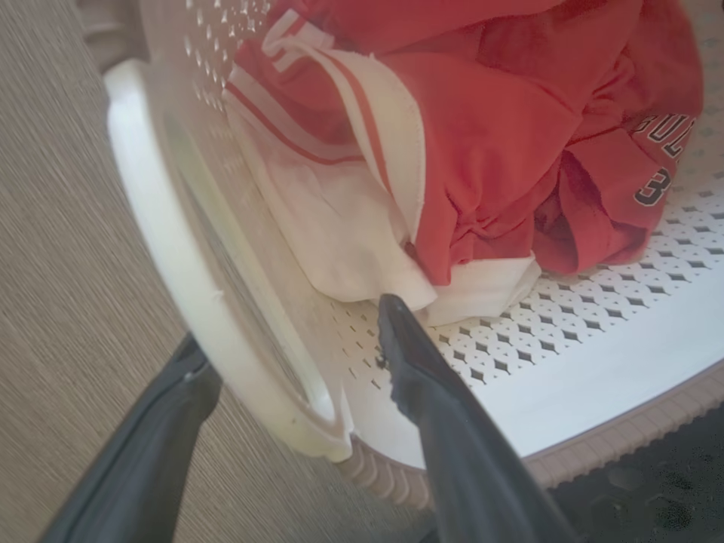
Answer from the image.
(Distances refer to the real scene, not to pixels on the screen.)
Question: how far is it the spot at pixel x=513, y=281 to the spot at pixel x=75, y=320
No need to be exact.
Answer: 27 cm.

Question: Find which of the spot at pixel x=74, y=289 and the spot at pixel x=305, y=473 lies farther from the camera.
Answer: The spot at pixel x=305, y=473.

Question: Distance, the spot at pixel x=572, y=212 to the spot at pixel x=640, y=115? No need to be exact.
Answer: 8 cm.

